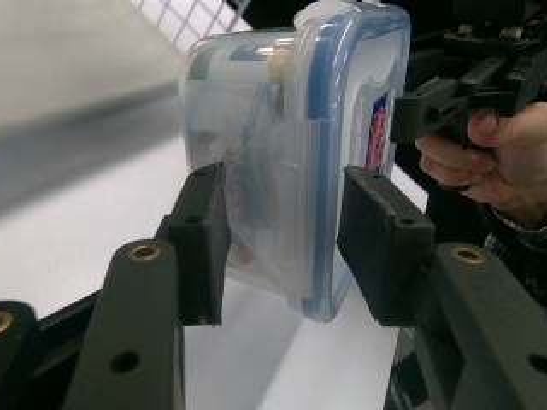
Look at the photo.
Q1. Is the container at 299,128 in excess of 20 cm from the lens? If something is missing from the image, reply 'None'.
A1. Nope.

